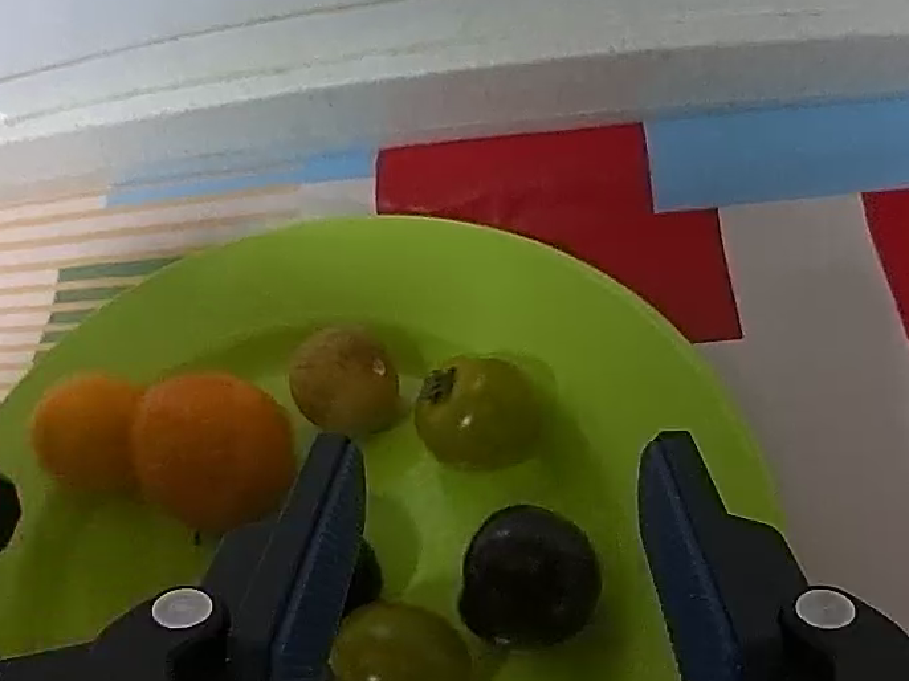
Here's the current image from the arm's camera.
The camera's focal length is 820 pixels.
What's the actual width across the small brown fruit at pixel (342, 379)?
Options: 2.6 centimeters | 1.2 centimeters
2.6 centimeters
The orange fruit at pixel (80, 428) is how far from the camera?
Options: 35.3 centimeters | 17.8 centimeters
17.8 centimeters
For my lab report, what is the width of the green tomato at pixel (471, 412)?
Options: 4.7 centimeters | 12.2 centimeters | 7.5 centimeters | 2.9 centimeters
2.9 centimeters
